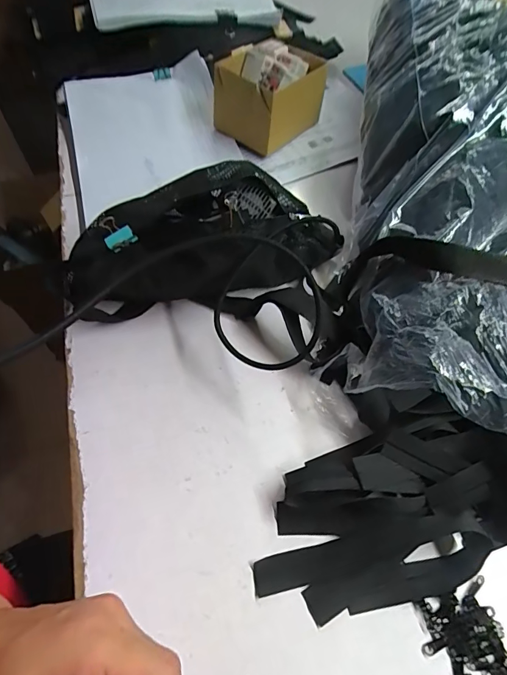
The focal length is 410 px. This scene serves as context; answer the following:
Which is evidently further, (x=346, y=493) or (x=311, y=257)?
(x=311, y=257)

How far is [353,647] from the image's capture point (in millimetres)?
284

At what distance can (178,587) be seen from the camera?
0.300 metres

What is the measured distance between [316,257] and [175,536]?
29.6 cm

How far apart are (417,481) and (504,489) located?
6.2cm

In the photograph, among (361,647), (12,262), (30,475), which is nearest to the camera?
(361,647)

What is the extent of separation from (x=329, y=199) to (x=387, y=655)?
0.479 meters

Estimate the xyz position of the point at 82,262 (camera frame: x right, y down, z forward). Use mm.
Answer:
(-157, -69, 377)

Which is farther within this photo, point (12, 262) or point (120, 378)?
point (12, 262)

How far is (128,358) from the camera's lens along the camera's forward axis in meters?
0.399

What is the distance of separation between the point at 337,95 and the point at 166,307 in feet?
1.646

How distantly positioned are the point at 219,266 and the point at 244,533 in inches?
8.82

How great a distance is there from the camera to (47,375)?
123.2 cm

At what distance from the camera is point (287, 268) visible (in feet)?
1.375

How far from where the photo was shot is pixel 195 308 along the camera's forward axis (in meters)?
0.430

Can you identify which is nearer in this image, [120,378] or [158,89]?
[120,378]

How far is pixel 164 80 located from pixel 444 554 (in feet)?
2.309

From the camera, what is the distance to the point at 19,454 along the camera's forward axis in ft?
3.898

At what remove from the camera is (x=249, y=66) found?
1.828ft

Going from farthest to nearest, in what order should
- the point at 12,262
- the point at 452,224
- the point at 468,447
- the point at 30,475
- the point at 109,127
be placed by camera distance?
the point at 30,475
the point at 12,262
the point at 109,127
the point at 452,224
the point at 468,447

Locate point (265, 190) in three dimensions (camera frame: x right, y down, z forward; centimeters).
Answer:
(1.3, -15.0, 41.6)

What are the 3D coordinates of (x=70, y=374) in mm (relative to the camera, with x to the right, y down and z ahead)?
(-175, 35, 392)

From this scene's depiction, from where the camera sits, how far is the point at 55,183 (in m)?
1.079
